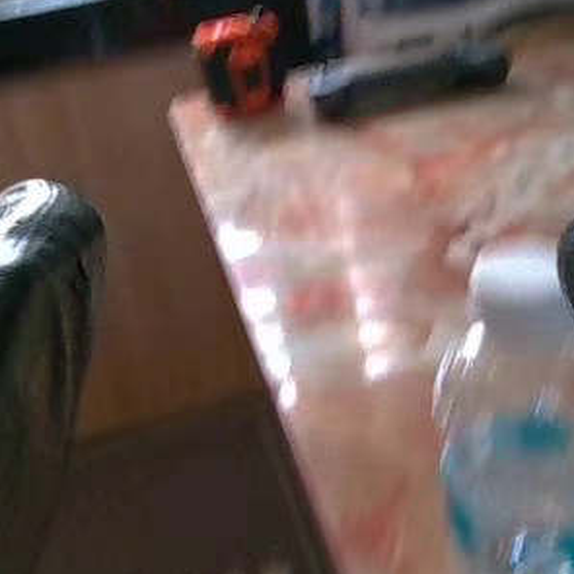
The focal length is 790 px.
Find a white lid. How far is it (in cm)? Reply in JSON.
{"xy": [518, 300], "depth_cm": 22.4}
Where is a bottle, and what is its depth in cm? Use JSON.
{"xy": [532, 467], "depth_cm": 23.7}
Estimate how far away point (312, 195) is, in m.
0.635
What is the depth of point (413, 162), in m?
0.664
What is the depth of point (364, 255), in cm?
52.8
